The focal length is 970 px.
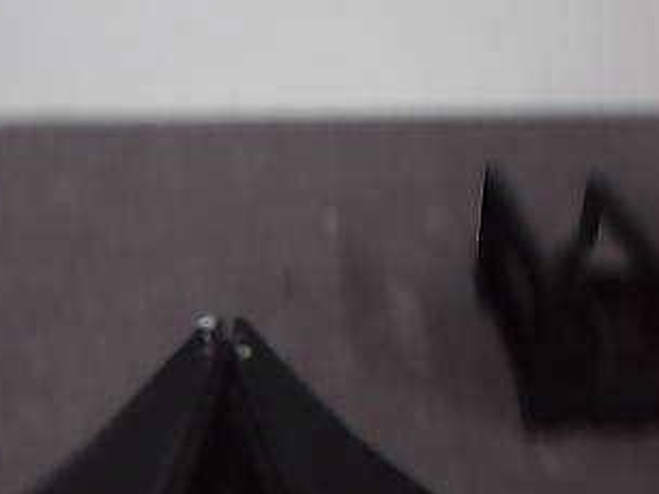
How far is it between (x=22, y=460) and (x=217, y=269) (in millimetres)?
183

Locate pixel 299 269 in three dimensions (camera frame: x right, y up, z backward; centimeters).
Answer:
(-1.8, -1.3, -57.5)

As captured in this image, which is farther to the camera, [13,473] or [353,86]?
[353,86]

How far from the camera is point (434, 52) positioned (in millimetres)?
782

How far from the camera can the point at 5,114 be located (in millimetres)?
774

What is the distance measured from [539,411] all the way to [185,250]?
0.778 feet

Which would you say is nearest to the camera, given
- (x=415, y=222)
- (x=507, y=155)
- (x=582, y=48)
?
(x=415, y=222)

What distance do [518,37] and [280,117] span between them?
19.9 centimetres

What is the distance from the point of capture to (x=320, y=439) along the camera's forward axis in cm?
9.9

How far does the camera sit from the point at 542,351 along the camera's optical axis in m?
0.44

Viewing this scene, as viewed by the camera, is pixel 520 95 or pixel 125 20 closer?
pixel 125 20

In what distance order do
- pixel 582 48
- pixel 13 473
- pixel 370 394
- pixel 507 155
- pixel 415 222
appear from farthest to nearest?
pixel 582 48 → pixel 507 155 → pixel 415 222 → pixel 370 394 → pixel 13 473

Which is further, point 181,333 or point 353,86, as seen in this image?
point 353,86

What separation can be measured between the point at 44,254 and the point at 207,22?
0.858ft

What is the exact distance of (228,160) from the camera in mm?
715

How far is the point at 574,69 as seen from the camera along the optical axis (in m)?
0.80

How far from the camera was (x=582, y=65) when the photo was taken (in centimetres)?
80.1

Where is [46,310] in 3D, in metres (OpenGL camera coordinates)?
(-0.155, -0.035, -0.528)

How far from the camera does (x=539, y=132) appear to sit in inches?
30.43

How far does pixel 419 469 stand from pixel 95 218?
0.975 feet

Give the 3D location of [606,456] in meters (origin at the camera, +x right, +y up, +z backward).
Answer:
(0.116, -0.088, -0.440)

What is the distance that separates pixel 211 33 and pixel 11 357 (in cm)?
35.8

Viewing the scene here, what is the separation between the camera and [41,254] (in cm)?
58.2
